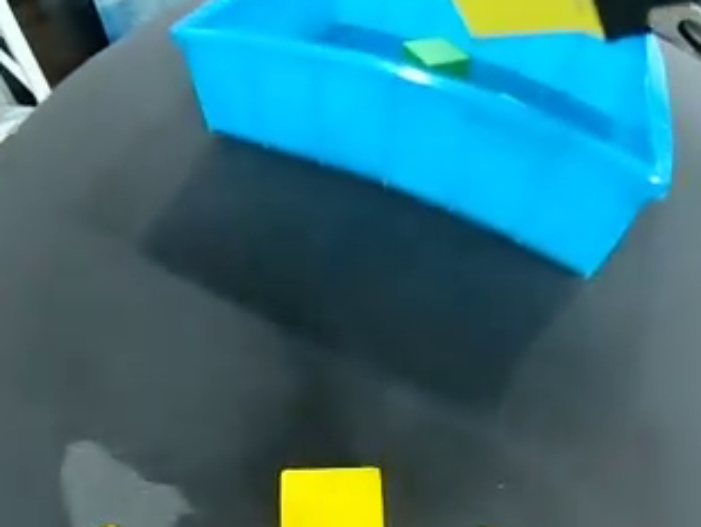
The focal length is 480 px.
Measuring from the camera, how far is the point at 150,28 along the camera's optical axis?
36.8 cm

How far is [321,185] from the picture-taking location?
0.791ft

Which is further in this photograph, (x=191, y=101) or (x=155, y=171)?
(x=191, y=101)

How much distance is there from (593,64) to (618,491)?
0.25 metres

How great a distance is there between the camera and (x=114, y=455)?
15.9 cm

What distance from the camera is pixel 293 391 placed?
17.7 cm

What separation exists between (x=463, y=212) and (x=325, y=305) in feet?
0.26

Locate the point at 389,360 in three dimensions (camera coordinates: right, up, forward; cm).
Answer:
(1.5, -3.8, 18.6)

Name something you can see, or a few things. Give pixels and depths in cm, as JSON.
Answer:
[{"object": "cube", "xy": [330, 519], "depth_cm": 12.3}]

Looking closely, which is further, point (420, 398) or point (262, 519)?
point (420, 398)

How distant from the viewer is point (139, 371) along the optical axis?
18.0 cm

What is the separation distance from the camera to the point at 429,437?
16.8cm

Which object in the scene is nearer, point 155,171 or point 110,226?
point 110,226

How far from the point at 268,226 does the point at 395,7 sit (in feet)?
0.66

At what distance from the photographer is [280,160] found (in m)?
0.25

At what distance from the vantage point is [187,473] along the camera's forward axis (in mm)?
157

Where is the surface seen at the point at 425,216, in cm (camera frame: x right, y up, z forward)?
(3.6, 2.3, 23.0)
